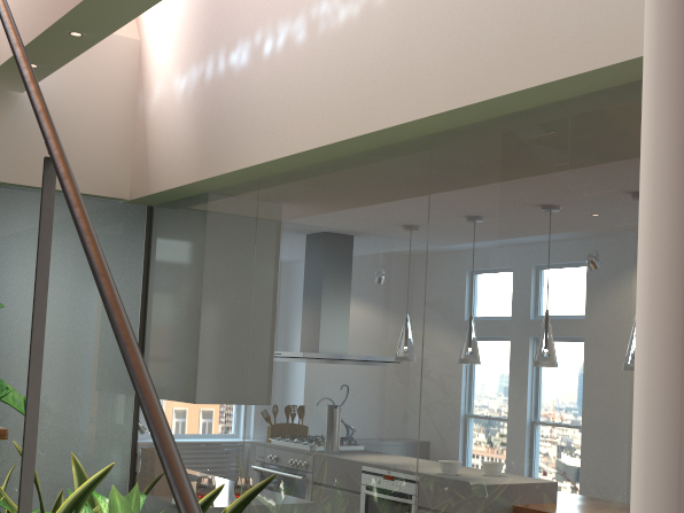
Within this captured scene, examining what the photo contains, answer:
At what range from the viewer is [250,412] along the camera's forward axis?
4211mm

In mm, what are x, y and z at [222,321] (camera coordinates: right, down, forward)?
(-526, 289, 4519)

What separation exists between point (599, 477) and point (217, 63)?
8.65ft

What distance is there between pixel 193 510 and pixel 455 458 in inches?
76.0

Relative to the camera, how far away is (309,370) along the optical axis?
12.6ft

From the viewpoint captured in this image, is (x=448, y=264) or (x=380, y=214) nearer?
(x=448, y=264)

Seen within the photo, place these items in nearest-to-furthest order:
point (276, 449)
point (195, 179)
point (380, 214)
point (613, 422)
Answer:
point (613, 422)
point (380, 214)
point (276, 449)
point (195, 179)

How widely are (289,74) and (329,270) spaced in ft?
2.51

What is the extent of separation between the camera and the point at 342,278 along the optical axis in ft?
12.2

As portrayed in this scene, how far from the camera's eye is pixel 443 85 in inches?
121

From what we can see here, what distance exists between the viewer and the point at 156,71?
505 centimetres

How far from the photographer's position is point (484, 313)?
3029mm

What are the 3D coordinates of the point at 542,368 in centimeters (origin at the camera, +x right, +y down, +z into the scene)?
(56, 31, 280)

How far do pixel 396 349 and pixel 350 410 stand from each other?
34 centimetres

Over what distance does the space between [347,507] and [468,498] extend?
668 mm

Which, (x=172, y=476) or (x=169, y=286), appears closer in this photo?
(x=172, y=476)

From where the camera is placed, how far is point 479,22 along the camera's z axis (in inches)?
116

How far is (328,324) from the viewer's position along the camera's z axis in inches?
148

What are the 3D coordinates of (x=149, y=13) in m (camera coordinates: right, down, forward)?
(-0.96, -1.22, 5.21)

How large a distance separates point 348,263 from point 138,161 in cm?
185

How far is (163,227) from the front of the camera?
5.18 m

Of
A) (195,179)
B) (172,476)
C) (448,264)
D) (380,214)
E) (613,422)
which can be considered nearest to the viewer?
(172,476)

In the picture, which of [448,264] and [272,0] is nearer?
[448,264]
